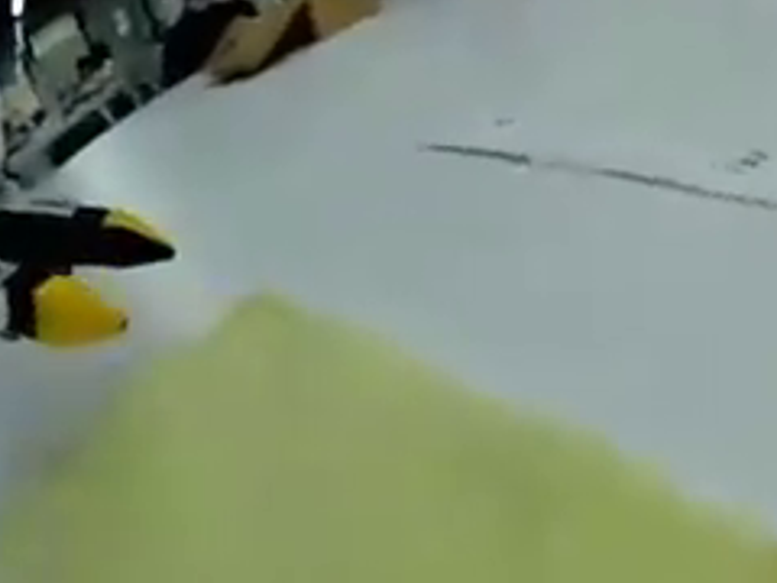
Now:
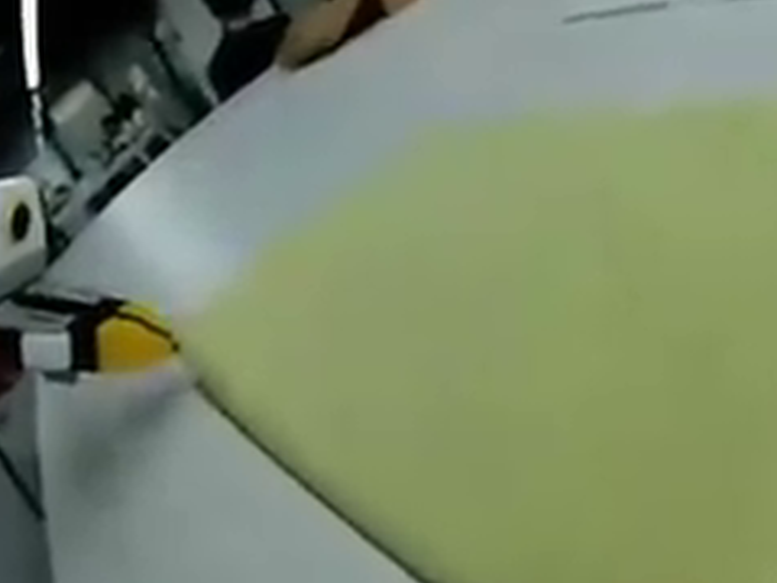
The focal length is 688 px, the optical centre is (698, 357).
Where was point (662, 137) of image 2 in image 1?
[410, 529]
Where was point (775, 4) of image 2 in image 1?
[663, 208]
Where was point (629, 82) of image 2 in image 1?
[440, 328]
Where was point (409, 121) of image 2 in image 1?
[236, 268]
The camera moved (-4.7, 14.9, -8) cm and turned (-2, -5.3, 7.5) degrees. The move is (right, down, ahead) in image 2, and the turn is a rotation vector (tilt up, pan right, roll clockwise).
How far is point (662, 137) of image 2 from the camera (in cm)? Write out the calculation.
In image 1: (410, 529)
Lens distortion: too large to triangulate
Estimated depth ≈ 28.2 cm
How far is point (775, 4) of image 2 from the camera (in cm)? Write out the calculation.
In image 1: (663, 208)
Lens distortion: too large to triangulate
Estimated depth ≈ 41.0 cm
